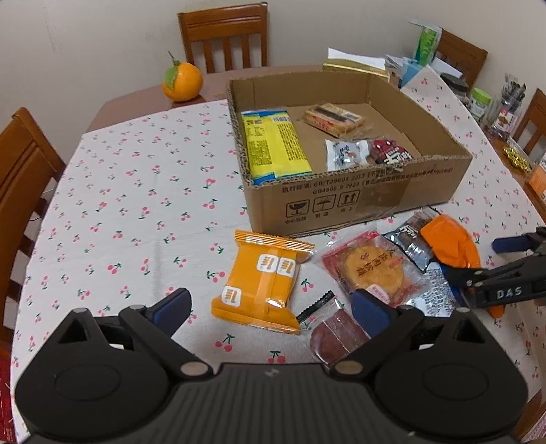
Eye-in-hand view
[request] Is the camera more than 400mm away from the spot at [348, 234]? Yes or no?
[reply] No
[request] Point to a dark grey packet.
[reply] [411, 239]
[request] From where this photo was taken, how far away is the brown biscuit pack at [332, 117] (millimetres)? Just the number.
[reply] 336
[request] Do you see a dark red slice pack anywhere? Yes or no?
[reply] Yes
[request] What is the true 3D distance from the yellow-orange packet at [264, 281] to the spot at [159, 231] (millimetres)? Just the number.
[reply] 137
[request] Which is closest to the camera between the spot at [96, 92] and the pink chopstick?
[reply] Can't see any pink chopstick
